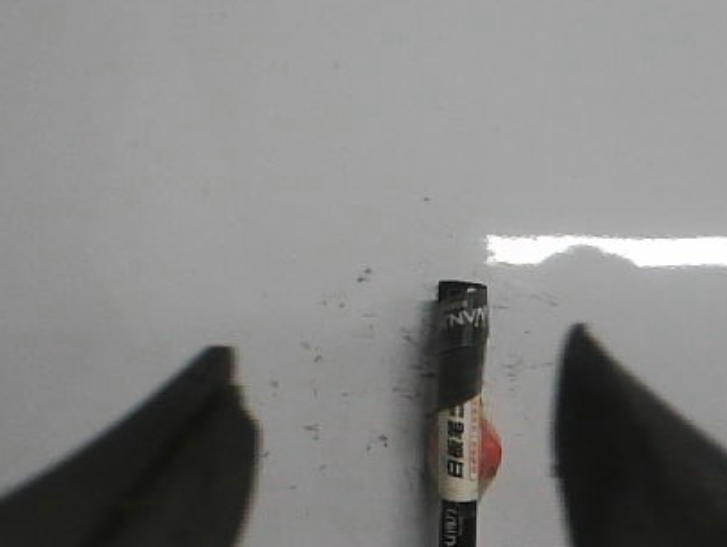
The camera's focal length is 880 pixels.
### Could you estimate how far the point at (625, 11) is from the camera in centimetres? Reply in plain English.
Measured from the camera, the point at (625, 11) is 36.4 centimetres away.

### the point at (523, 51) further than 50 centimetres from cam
no

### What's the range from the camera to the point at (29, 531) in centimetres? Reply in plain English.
The distance from the camera to the point at (29, 531) is 8.2 centimetres.

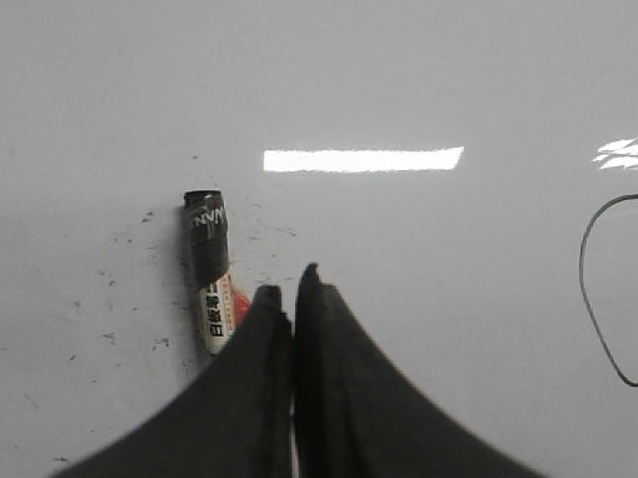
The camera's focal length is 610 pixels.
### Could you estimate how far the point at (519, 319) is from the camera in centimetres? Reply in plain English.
Measured from the camera, the point at (519, 319) is 37.1 centimetres away.

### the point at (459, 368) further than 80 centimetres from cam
no

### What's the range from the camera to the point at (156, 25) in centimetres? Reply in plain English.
The distance from the camera to the point at (156, 25) is 32.1 centimetres.

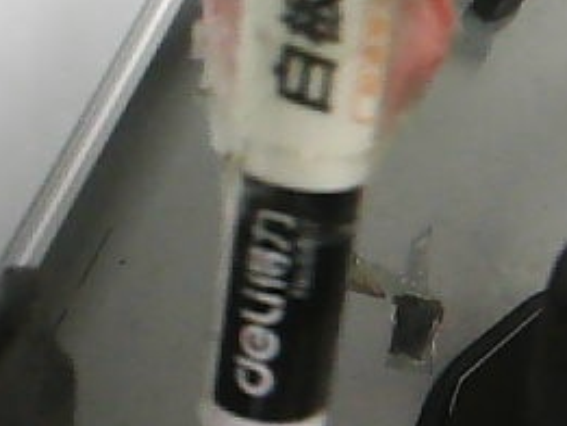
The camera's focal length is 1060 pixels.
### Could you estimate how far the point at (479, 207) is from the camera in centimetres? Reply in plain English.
Measured from the camera, the point at (479, 207) is 133.9 centimetres away.

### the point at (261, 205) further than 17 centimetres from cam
no

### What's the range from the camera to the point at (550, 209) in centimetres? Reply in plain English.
The distance from the camera to the point at (550, 209) is 133.6 centimetres.

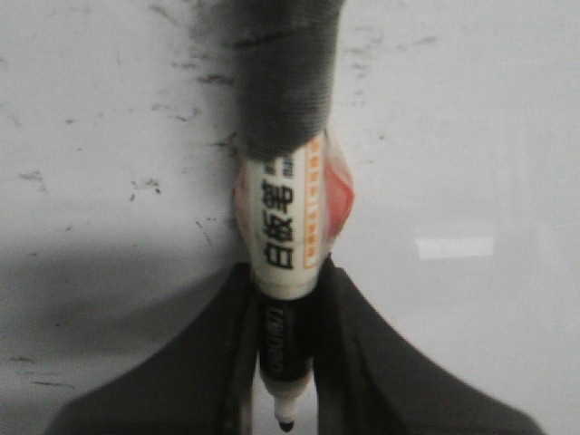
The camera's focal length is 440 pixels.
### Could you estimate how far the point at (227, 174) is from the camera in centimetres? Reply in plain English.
Measured from the camera, the point at (227, 174) is 11.5 centimetres away.

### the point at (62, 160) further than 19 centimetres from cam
no

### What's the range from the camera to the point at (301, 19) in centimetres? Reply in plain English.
The distance from the camera to the point at (301, 19) is 7.5 centimetres.

